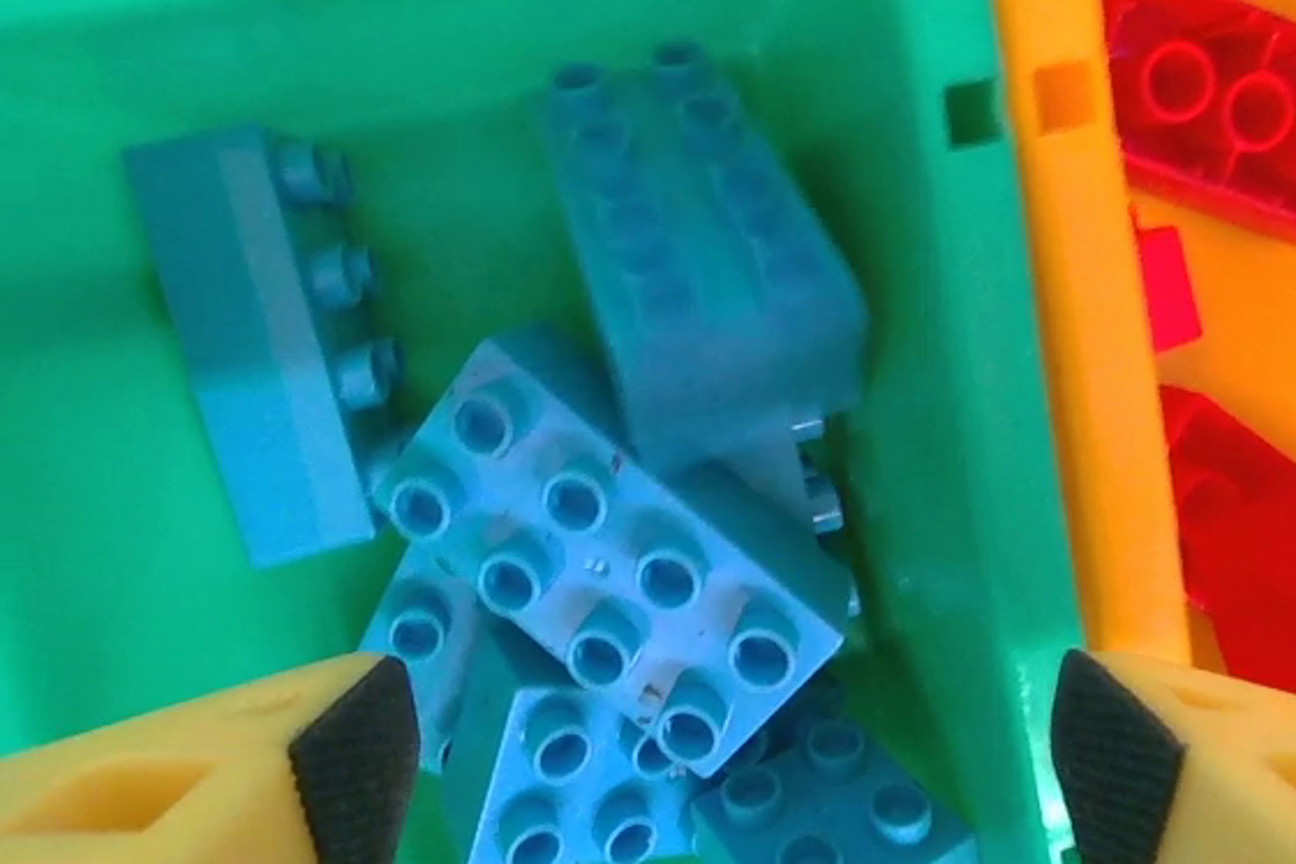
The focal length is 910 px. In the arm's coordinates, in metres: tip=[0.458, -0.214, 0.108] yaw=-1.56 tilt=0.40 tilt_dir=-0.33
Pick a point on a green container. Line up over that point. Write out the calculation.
Green container: at (373, 10)
Going straight down, the gripper lands at: (700, 601)
Gap right in the picture ≈ -0.037 m
Gap up in the picture ≈ 0.074 m
Picture right, in the arm's axes = (cos(yaw), sin(yaw)) = (cos(-1.56), sin(-1.56)) = (0.011, -1.000)
Picture up, in the arm's axes = (-sin(yaw), cos(yaw)) = (1.000, 0.011)
Move = gap right × picture right + gap up × picture up = -0.037 × (0.011, -1.000) + 0.074 × (1.000, 0.011) = (0.074, 0.038) m
New position = tip + move = (0.458, -0.214) + (0.074, 0.038) = (0.532, -0.176) m
Distance to move = √(0.074² + 0.038²) = 0.083 m
Lined up already (within 0.02 m)? 0.083 ≥ 0.02, so no
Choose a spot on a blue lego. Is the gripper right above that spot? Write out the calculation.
Blue lego: at (264, 276)
Going straight down, the gripper lands at: (700, 601)
Gap right in the picture ≈ -0.061 m
Gap up in the picture ≈ 0.046 m
Picture right, in the arm's axes = (cos(yaw), sin(yaw)) = (cos(-1.56), sin(-1.56)) = (0.011, -1.000)
Picture up, in the arm's axes = (-sin(yaw), cos(yaw)) = (1.000, 0.011)
Move = gap right × picture right + gap up × picture up = -0.061 × (0.011, -1.000) + 0.046 × (1.000, 0.011) = (0.045, 0.062) m
New position = tip + move = (0.458, -0.214) + (0.045, 0.062) = (0.503, -0.152) m
Distance to move = √(0.045² + 0.062²) = 0.077 m
Lined up (within 0.02 m)? 0.077 ≥ 0.02, so no
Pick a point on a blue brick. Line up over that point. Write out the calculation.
Blue brick: at (731, 310)
Going straight down, the gripper lands at: (700, 601)
Gap right in the picture ≈ 0.004 m
Gap up in the picture ≈ 0.040 m
Picture right, in the arm's axes = (cos(yaw), sin(yaw)) = (cos(-1.56), sin(-1.56)) = (0.011, -1.000)
Picture up, in the arm's axes = (-sin(yaw), cos(yaw)) = (1.000, 0.011)
Move = gap right × picture right + gap up × picture up = 0.004 × (0.011, -1.000) + 0.040 × (1.000, 0.011) = (0.040, -0.004) m
New position = tip + move = (0.458, -0.214) + (0.040, -0.004) = (0.498, -0.218) m
Distance to move = √(0.040² + (-0.004)²) = 0.040 m
Lined up already (within 0.02 m)? 0.040 ≥ 0.02, so no
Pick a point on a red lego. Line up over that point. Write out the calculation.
Red lego: at (1264, 123)
Going straight down, the gripper lands at: (700, 601)
Gap right in the picture ≈ 0.104 m
Gap up in the picture ≈ 0.071 m
Picture right, in the arm's axes = (cos(yaw), sin(yaw)) = (cos(-1.56), sin(-1.56)) = (0.011, -1.000)
Picture up, in the arm's axes = (-sin(yaw), cos(yaw)) = (1.000, 0.011)
Move = gap right × picture right + gap up × picture up = 0.104 × (0.011, -1.000) + 0.071 × (1.000, 0.011) = (0.072, -0.103) m
New position = tip + move = (0.458, -0.214) + (0.072, -0.103) = (0.530, -0.317) m
Distance to move = √(0.072² + (-0.103)²) = 0.126 m
Lined up already (within 0.02 m)? 0.126 ≥ 0.02, so no
